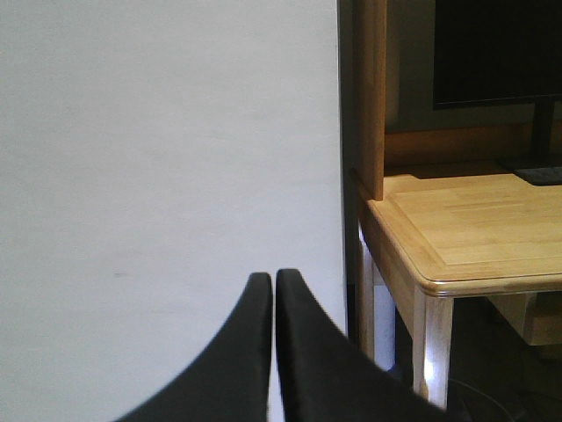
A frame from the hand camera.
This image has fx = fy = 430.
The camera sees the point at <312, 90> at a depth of 781 mm.
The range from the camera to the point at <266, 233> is 870 mm.
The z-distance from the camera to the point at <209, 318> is 935 mm.
